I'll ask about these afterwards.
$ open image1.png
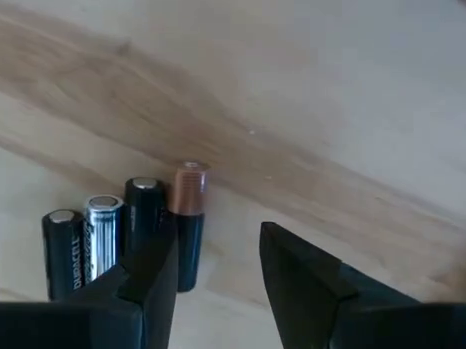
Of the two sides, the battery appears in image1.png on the left.
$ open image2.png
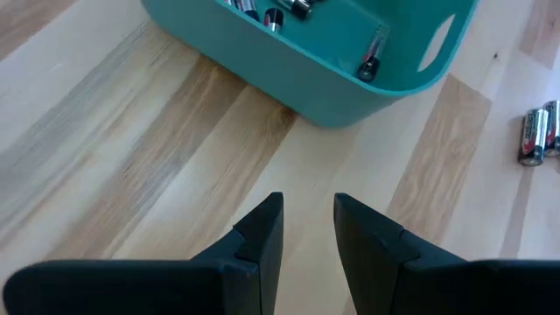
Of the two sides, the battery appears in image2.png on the right.
